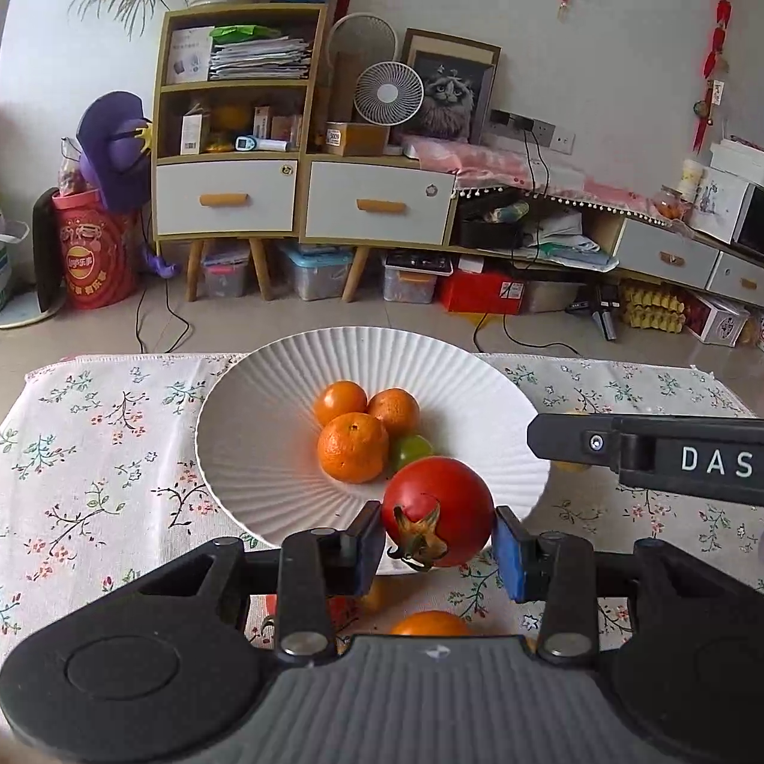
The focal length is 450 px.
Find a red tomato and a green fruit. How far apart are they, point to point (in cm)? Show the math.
Red tomato: at (439, 508), depth ~ 13.2 cm
Green fruit: at (402, 448), depth ~ 26.7 cm
Gap across the image ~ 2.2 cm
Depth gap = 26.7 - 13.2 = 13.5 cm
Distance = sqrt(gap across the image**2 + depth gap**2) = sqrt(2.2**2 + 13.5**2) = 13.7 cm
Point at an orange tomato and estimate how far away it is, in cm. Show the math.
Position in the image: (338, 399)
Edges: (312, 410), (363, 391)
Size in the image = sqrt((363 - 312)**2 + (410 - 391)**2) = 54 px
Actual size ~ 3.5 cm
Depth = focal length * actual size / size in the image = 450 * 3.5 / 54 = 29.2 cm
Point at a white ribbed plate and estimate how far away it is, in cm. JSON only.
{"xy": [258, 429], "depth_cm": 26.0}
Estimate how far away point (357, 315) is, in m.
1.156
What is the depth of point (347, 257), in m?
1.142
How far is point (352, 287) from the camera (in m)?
1.179
